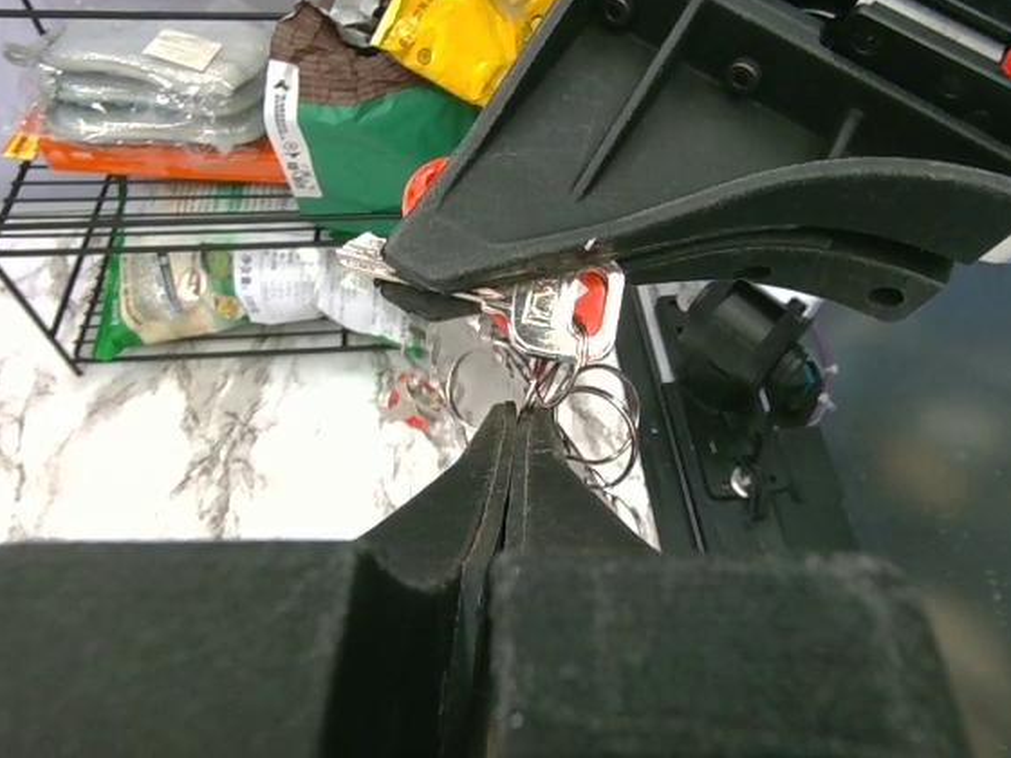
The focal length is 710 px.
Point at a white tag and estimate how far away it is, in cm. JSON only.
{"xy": [186, 49], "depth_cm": 47.5}
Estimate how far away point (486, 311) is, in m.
0.136
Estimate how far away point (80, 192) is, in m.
0.617
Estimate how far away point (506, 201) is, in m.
0.131
